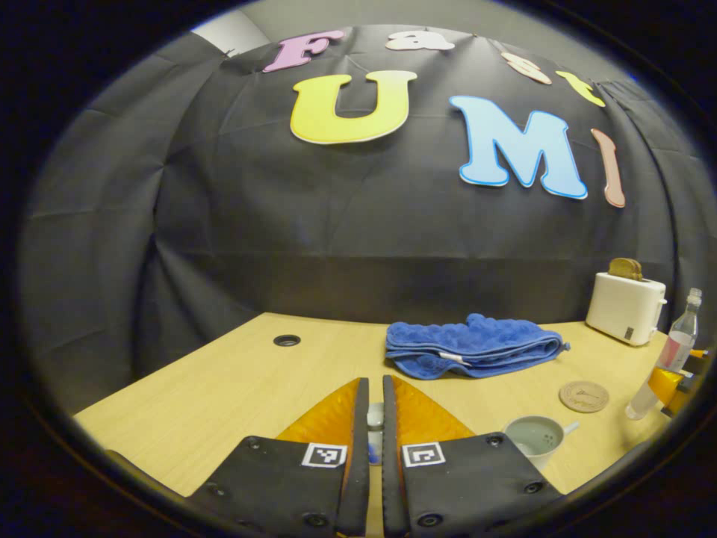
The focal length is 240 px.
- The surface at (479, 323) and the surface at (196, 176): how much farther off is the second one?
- 10.7 cm.
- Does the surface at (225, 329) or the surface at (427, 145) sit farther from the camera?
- The surface at (225, 329).
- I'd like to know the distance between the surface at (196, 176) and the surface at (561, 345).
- 98.1 cm.
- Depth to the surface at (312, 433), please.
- 7.4 cm.
